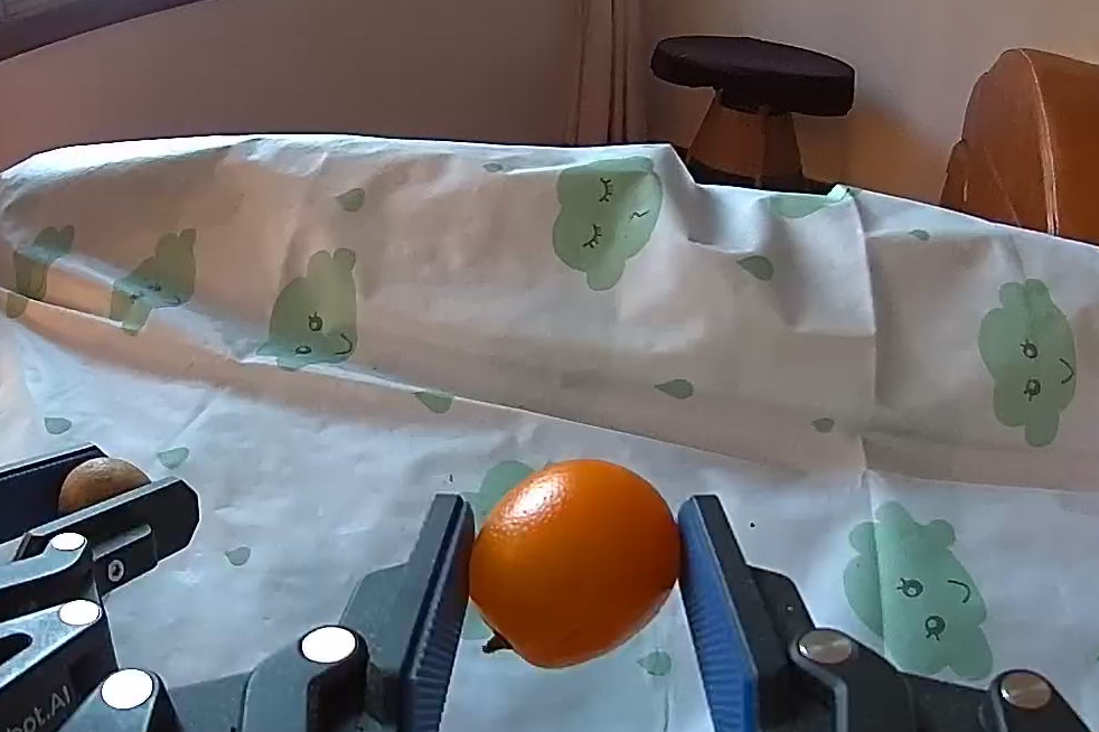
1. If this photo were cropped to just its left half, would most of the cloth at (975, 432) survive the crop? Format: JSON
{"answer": "no"}
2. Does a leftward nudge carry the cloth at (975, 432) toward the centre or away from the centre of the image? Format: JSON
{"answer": "toward the centre"}
